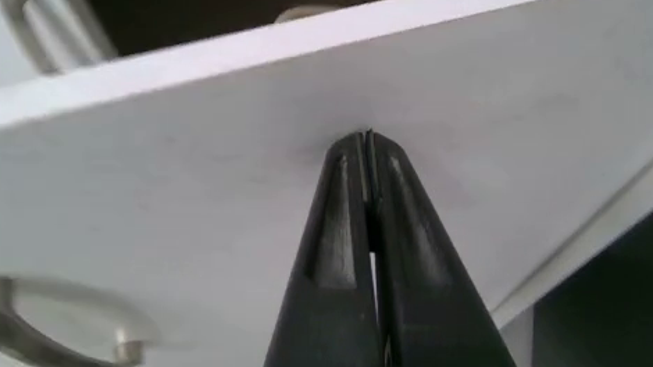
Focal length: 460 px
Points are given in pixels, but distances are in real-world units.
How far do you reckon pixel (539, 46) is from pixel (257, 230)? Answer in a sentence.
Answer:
The direct distance between pixel (539, 46) and pixel (257, 230) works out to 0.110 m.
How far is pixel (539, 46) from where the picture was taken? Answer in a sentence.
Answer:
Along the camera's viewing axis, pixel (539, 46) is 0.120 m out.
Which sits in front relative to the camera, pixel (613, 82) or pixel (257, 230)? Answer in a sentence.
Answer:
For pixel (613, 82) versus pixel (257, 230), closer to the camera is pixel (613, 82).
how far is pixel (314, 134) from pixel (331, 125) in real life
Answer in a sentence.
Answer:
A straight line from pixel (331, 125) to pixel (314, 134) would be 0.006 m long.
